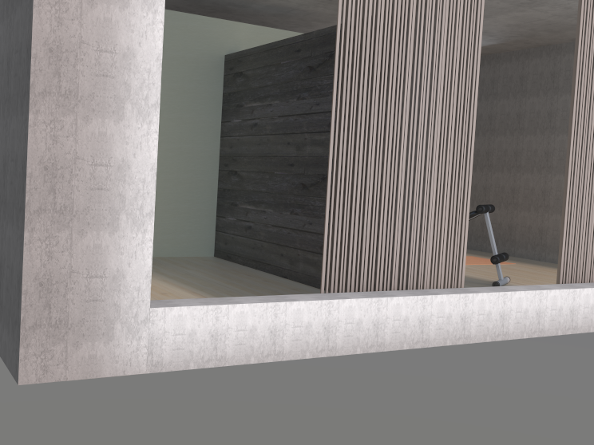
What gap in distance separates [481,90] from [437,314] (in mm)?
6594

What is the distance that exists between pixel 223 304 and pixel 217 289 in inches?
78.3

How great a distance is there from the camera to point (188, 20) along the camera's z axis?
23.6ft

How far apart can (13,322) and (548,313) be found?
11.0 ft

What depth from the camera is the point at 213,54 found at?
737 centimetres

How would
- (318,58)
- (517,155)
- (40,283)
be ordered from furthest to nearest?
1. (517,155)
2. (318,58)
3. (40,283)

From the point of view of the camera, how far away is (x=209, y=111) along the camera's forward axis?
7.40 meters

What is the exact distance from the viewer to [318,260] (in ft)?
19.2

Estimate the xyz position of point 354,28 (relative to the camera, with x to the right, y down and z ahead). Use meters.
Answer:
(0.33, -1.11, 4.04)

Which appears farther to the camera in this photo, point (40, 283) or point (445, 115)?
point (445, 115)

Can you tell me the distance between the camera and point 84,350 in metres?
3.14

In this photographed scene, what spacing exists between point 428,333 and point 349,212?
2.84ft

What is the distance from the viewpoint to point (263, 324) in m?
3.62

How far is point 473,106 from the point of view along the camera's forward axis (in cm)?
453

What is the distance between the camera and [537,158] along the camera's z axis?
9276mm

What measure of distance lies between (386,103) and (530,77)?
5.89m

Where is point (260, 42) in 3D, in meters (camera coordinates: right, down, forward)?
(-0.39, -1.95, 7.64)

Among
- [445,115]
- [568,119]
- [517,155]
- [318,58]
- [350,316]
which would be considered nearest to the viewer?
[350,316]

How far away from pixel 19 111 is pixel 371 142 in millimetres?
1960

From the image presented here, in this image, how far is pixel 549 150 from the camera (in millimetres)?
9118

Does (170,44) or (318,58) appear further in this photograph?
(170,44)

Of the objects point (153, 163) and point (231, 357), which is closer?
point (153, 163)

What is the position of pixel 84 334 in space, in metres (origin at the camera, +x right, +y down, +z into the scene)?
(-0.95, 0.50, 3.13)
